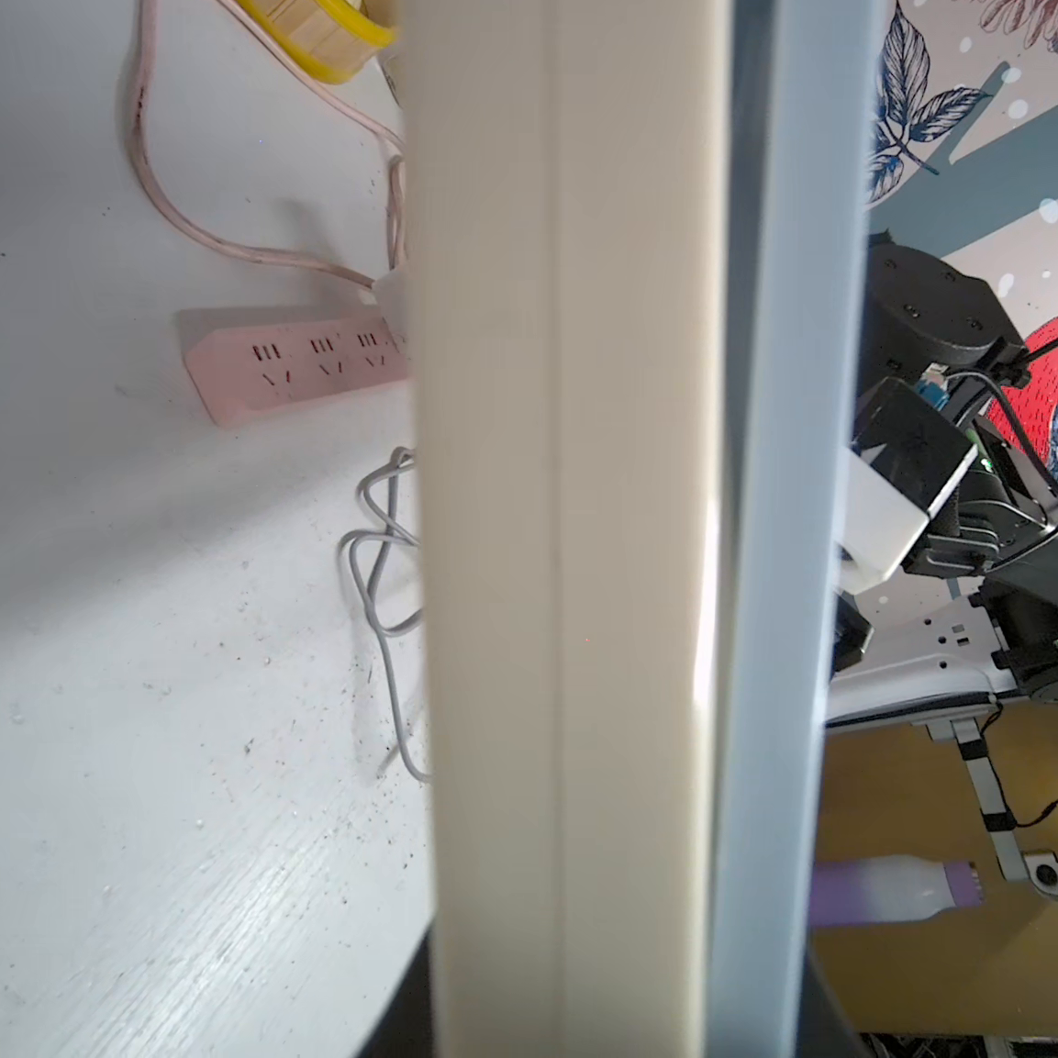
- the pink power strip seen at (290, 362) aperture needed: 4 centimeters
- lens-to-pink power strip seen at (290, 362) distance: 35 centimeters
